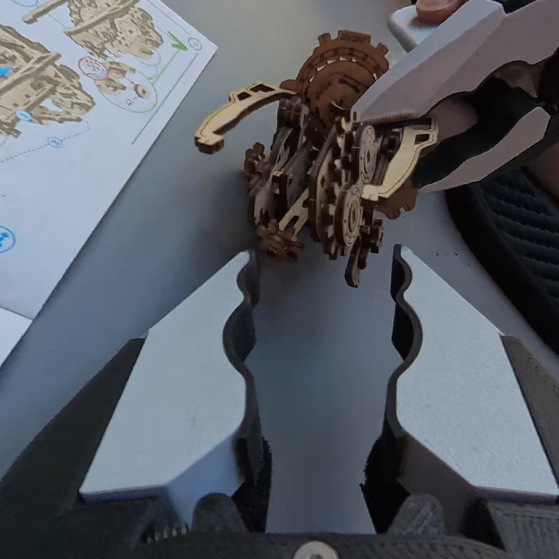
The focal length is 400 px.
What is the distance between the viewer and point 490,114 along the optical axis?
0.178 metres

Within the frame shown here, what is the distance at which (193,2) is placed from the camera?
0.207 meters

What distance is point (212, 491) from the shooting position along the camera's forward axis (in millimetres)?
71

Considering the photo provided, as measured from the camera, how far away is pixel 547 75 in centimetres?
17.3

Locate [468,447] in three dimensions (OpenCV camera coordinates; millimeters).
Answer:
(33, 29, 64)

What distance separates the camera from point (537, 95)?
184mm

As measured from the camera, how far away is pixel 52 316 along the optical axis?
0.125m

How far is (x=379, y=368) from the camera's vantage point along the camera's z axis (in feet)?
0.605

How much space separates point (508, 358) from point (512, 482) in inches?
1.16

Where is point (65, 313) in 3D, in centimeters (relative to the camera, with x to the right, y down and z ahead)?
(-6.1, 1.0, 12.7)

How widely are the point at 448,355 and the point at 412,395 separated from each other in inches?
0.58

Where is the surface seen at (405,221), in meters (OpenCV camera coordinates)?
(0.081, -0.035, 0.240)

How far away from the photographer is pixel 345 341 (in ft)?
0.590

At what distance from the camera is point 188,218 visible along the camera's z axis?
16.1 cm
